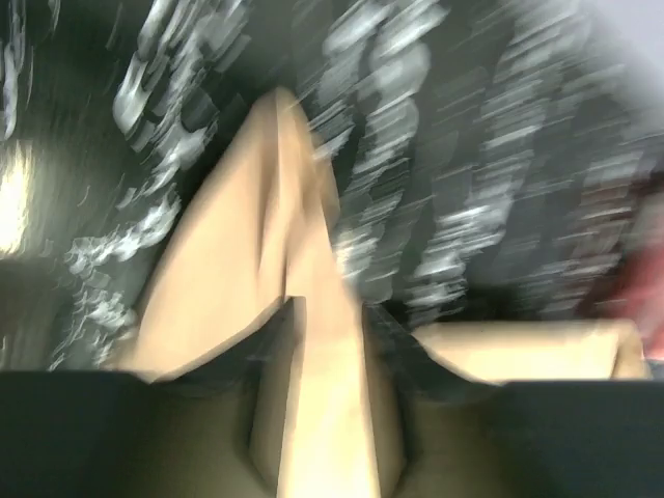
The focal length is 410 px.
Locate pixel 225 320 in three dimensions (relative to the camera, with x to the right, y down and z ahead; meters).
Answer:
(-0.072, 0.045, 0.269)

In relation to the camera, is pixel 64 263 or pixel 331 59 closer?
pixel 64 263

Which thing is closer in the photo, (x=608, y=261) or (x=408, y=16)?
(x=408, y=16)

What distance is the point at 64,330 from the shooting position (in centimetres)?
24.9

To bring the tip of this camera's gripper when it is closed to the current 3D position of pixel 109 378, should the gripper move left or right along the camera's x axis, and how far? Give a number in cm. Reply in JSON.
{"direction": "left", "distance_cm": 2.2}

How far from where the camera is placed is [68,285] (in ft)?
0.79

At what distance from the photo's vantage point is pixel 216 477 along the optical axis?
0.07 metres

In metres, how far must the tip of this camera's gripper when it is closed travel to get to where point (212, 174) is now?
0.15

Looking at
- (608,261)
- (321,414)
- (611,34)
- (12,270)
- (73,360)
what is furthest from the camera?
(608,261)

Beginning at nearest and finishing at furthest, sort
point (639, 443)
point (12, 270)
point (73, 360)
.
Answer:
1. point (639, 443)
2. point (12, 270)
3. point (73, 360)

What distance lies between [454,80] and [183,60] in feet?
0.65

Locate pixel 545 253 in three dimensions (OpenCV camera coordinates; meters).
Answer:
(0.226, 0.001, 0.430)

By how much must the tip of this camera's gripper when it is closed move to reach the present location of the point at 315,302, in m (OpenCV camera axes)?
(-0.011, 0.017, 0.148)

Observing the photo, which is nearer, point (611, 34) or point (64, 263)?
point (64, 263)

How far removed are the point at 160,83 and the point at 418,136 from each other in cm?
18.5

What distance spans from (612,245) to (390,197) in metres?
0.34

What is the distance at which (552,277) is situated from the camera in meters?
0.45

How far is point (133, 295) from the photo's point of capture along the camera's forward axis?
260mm

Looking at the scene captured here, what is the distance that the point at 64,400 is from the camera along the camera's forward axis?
1.37 inches

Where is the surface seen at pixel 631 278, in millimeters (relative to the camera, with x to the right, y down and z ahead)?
(393, 34, 528)

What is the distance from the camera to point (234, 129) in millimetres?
252

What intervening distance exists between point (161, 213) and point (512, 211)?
30.9 centimetres

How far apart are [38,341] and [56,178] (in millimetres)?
102

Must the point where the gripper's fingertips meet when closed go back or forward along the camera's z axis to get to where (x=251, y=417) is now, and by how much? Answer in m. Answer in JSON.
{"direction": "back", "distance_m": 0.057}

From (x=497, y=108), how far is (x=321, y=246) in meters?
0.19

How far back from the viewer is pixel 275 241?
26.8 cm

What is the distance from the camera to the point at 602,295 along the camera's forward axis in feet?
1.67
